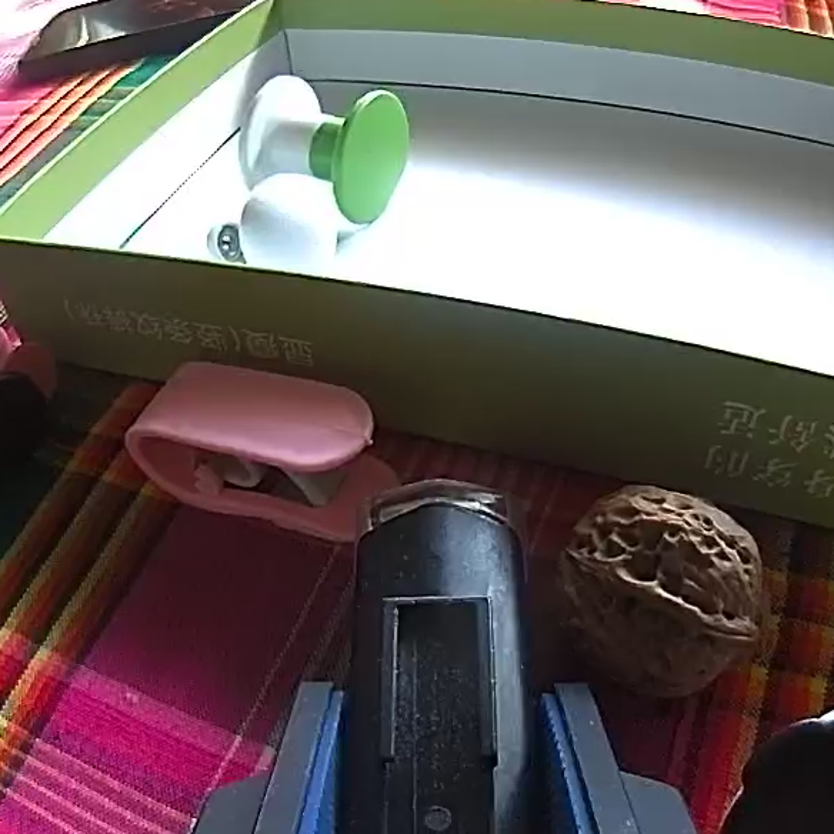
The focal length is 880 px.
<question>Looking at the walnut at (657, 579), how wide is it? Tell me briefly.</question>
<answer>Looks like 2.8 centimeters.</answer>
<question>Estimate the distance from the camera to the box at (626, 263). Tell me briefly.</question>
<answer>Maybe 19.4 centimeters.</answer>
